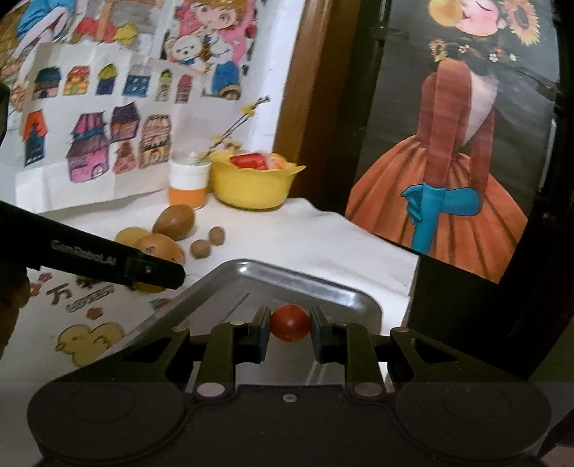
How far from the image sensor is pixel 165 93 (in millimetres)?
403

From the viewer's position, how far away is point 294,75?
587 mm

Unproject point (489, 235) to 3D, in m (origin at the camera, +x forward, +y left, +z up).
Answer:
(0.674, -0.630, 0.038)

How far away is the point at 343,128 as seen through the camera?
78.1 centimetres

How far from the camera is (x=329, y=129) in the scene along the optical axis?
75.6 cm

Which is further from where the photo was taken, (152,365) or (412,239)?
(412,239)

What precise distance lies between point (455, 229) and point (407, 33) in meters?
0.646

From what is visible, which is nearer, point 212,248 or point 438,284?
point 212,248

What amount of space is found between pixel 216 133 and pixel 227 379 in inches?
24.17

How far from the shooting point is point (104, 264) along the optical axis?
0.100 meters

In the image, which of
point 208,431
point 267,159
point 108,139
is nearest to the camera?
point 208,431

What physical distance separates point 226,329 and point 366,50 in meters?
0.901

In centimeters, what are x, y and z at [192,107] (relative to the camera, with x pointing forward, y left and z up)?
(47.8, 20.2, 29.0)

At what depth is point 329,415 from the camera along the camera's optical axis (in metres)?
0.048

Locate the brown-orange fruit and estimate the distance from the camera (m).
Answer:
[161,250], 0.178 m

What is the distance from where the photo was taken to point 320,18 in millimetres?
494

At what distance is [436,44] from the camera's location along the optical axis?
0.550 metres

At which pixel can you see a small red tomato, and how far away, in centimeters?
(290, 322), 13.3 centimeters

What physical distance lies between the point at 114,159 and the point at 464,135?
34.31 inches
